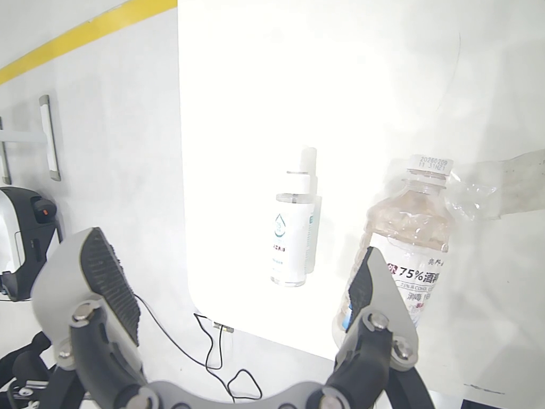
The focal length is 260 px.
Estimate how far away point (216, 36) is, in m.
0.275
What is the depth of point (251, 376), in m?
1.172
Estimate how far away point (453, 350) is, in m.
0.238
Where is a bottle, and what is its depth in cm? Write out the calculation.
Pixel: (295, 205)
Edge pixels: (288, 286), (298, 154)
Size in pixels = √((298 - 288)² + (286 - 154)²) = 132 px
Physical size ≈ 13.6 cm
Depth = focal length · physical size / size in pixels = 260 · 13.6 / 132 = 26.8 cm
